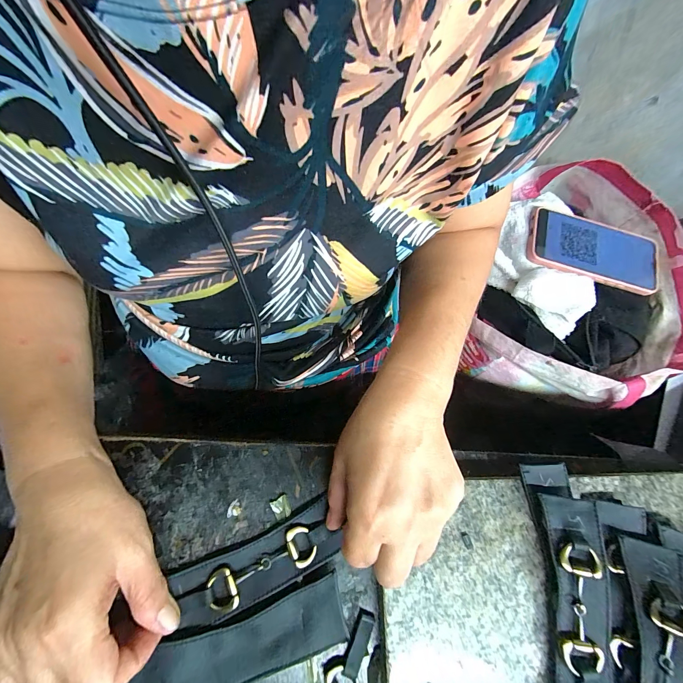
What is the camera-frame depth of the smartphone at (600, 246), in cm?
38.7
